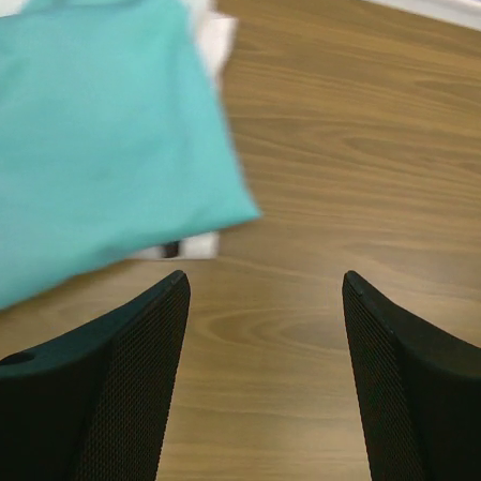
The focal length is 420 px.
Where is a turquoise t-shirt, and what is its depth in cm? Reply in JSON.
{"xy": [65, 139], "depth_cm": 25.7}
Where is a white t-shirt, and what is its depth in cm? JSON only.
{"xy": [216, 47], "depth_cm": 33.4}
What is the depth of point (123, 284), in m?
0.32
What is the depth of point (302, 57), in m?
0.37
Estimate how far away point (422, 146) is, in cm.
38.5
